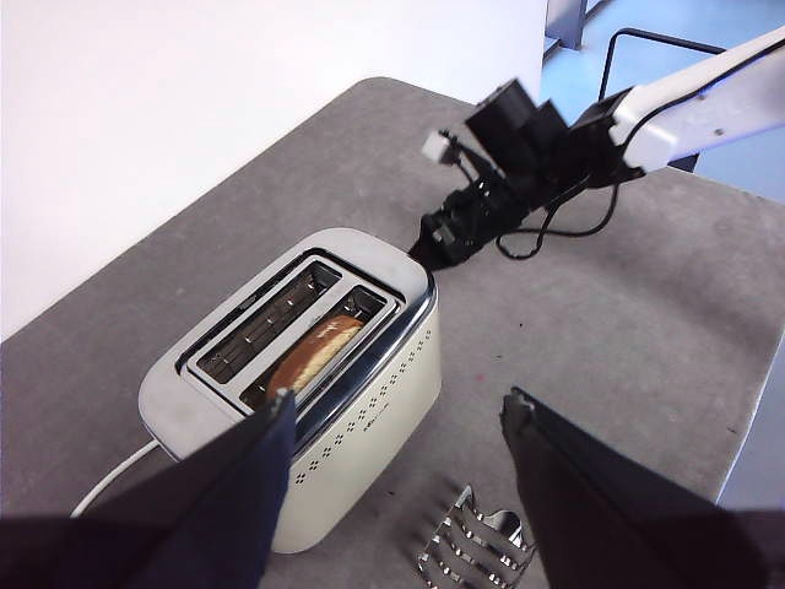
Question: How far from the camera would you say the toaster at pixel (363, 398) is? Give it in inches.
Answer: Roughly 17.2 in.

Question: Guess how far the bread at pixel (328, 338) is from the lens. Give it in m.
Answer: Depth: 0.457 m.

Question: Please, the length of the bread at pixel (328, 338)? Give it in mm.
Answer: close to 91 mm

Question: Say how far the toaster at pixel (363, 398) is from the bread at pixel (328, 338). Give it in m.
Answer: The distance is about 0.059 m.

